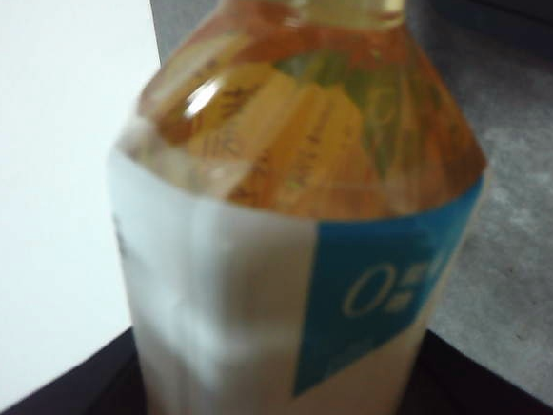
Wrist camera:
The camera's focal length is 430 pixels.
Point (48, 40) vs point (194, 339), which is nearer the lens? In the depth comparison of point (48, 40) and point (194, 339), the closer one is point (194, 339).
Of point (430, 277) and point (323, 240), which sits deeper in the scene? Comparing point (430, 277) with point (323, 240), the object at greater depth is point (430, 277).
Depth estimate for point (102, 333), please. The distance from the camera to point (102, 333) is 78.5 centimetres.
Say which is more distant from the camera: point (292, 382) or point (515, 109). Between point (515, 109) and point (292, 382), the one that lies farther from the camera is point (515, 109).
